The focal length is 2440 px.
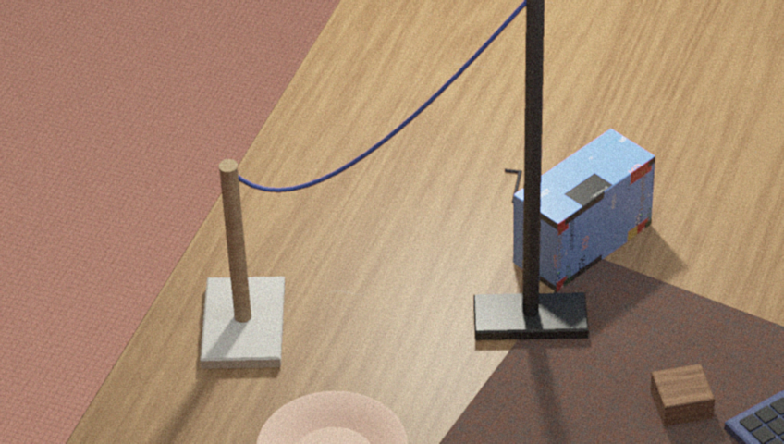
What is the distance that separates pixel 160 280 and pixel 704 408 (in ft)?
5.10

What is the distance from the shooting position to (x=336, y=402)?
2.36 meters

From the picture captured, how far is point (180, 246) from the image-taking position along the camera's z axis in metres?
3.80

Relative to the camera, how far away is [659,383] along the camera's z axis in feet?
7.71

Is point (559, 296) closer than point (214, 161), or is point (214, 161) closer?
point (559, 296)

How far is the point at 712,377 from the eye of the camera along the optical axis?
7.848 feet

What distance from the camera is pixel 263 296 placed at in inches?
97.30

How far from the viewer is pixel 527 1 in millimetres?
2175

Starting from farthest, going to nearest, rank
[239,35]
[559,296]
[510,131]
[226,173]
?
[239,35]
[510,131]
[559,296]
[226,173]

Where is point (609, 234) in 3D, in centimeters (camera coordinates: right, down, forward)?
(22.3, 1.3, 250.3)

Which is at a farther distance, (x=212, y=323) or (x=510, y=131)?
(x=510, y=131)

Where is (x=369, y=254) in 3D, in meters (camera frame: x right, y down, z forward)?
(-0.024, 0.034, 2.535)

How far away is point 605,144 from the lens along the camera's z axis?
250.5 cm

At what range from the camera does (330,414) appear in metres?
2.36

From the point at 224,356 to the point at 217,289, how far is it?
9.6 cm

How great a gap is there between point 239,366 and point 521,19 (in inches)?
24.65

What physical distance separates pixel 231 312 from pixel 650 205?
45.0 centimetres
